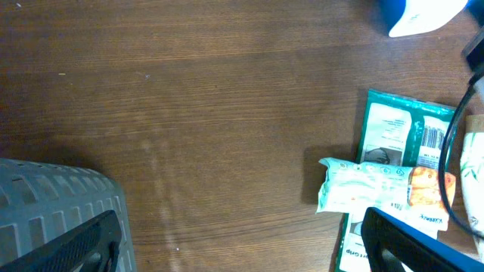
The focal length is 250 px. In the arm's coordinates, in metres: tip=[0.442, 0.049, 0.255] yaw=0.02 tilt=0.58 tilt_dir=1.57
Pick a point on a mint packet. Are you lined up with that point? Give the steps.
Mint packet: pixel (405, 121)
Where the gripper would land: (239, 182)
Gap right in the image ~ 0.243 m
Gap up in the image ~ 0.090 m
Image right, in the arm's axes = (cos(yaw), sin(yaw)) = (cos(0.02), sin(0.02)) = (1.000, 0.020)
Image up, in the arm's axes = (-sin(yaw), cos(yaw)) = (-0.020, 1.000)
Move = gap right * image right + gap up * image up = 0.243 * (1.000, 0.020) + 0.090 * (-0.020, 1.000) = (0.241, 0.095) m
New position = tip + move = (0.442, 0.049) + (0.241, 0.095) = (0.683, 0.144) m
Distance to move = sqrt(0.241**2 + 0.095**2) = 0.259 m
Lined up (within 0.02 m)? 0.259 >= 0.02, so no
